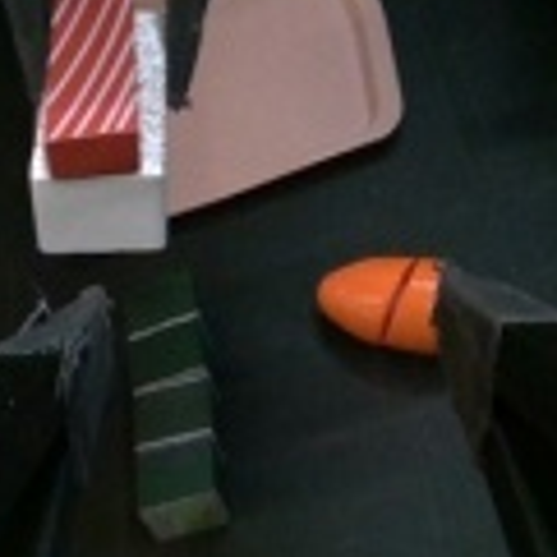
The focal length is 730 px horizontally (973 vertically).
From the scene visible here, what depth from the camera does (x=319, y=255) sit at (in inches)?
15.93

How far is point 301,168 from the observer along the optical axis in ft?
1.364

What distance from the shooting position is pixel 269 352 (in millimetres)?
387

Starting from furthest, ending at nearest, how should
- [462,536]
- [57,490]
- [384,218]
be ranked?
[384,218]
[462,536]
[57,490]

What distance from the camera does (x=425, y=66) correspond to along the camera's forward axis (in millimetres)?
448

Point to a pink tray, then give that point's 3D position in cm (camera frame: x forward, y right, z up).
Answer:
(278, 48), at (46.9, 0.0, 11.3)

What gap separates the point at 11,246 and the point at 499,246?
292mm

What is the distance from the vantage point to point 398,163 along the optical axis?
422 mm

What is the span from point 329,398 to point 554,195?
0.490ft

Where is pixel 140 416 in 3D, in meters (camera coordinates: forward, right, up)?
(0.348, -0.067, -0.050)

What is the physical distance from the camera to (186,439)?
33.9 centimetres

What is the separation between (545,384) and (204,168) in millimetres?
345

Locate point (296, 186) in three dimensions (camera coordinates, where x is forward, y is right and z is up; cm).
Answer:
(42.6, 1.0, 4.1)

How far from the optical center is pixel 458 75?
0.442m

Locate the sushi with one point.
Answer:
(98, 103)

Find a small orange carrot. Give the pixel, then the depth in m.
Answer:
(384, 301), 0.352 m

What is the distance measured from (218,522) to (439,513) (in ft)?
0.339

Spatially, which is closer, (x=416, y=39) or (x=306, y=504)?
(x=306, y=504)

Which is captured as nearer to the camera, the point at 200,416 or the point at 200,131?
the point at 200,416

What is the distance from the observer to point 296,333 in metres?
0.388
